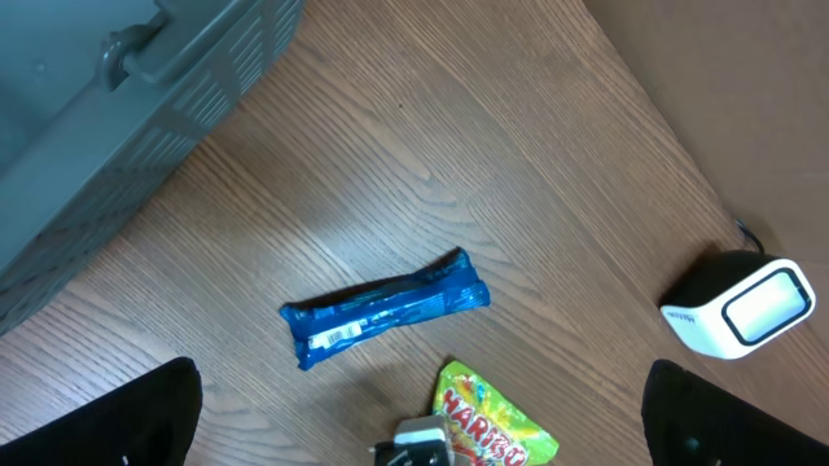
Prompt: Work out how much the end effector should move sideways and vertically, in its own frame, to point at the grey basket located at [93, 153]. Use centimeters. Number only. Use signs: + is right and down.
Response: (-12.5, -2.9)

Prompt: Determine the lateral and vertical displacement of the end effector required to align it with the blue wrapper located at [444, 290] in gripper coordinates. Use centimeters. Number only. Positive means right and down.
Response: (+2.7, +15.4)

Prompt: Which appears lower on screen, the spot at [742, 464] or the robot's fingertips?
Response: the spot at [742, 464]

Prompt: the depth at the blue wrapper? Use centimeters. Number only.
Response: 40.3

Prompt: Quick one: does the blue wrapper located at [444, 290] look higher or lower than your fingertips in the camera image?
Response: higher

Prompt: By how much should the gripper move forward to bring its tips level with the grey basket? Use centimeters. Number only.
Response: 8.8

